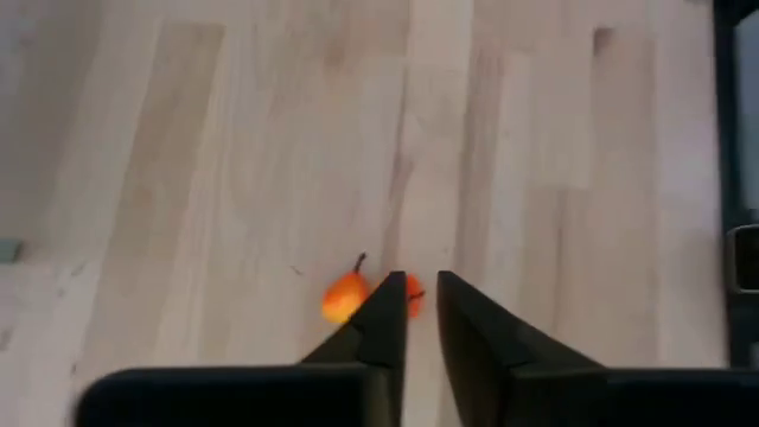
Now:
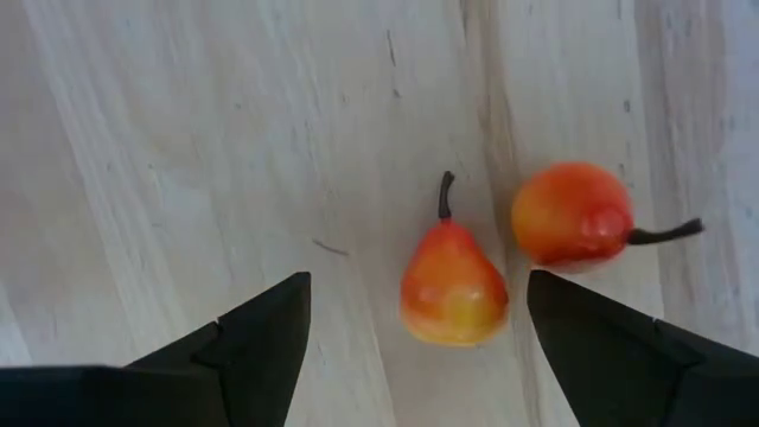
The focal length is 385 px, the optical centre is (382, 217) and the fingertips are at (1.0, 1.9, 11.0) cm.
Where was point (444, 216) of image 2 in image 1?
[355, 270]
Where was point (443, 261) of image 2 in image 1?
[347, 285]
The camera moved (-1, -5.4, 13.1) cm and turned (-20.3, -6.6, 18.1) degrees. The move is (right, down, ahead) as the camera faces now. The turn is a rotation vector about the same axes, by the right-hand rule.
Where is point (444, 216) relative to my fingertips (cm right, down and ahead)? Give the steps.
Same point in image 1: (355, 270)
Lens distortion: small
Corrected for the turn = (355, 270) rotated by (20.3, 6.6, -18.1) degrees = (395, 133)
Shift in y = 133 − 216 = -83 px
Pixels from centre = 133 − 217 = -84 px
Depth = (focal length × move down − pixels from centre × move ahead) / shift = (385 × (-5.4) − (-84) × 13.1) / (-83) = (-2079 − (-1100.4)) / (-83) = -978.6 / (-83) = 11.8 cm
Right of the camera = (x − centre x) × depth / focal length = (444 − 382) × 11.8 / 385 = 1.9 cm
Down from the camera = (y − centre y) × depth / focal length = (216 − 217) × 11.8 / 385 = 0.0 cm
From the fingertips = (right, down, depth) − fingertips = (1.9, 0.0, 11.8) − (1.0, 1.9, 11.0) = (0.9, -1.9, 0.8) cm
Would the fingertips close on that exact spot? maybe
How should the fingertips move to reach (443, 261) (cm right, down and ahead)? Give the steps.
Same point in image 1: (347, 285)
Lens distortion: small
Corrected for the turn = (347, 285) rotated by (20.3, 6.6, -18.1) degrees = (392, 150)
Shift in y = 150 − 261 = -111 px
Pixels from centre = 150 − 217 = -67 px
Depth = (focal length × move down − pixels from centre × move ahead) / shift = (385 × (-5.4) − (-67) × 13.1) / (-111) = (-2079 − (-877.7)) / (-111) = -1201.3 / (-111) = 10.8 cm
Right of the camera = (x − centre x) × depth / focal length = (443 − 382) × 10.8 / 385 = 1.7 cm
Down from the camera = (y − centre y) × depth / focal length = (261 − 217) × 10.8 / 385 = 1.2 cm
From the fingertips = (right, down, depth) − fingertips = (1.7, 1.2, 10.8) − (1.0, 1.9, 11.0) = (0.7, -0.7, -0.2) cm
Would the fingertips close on that exact spot? yes
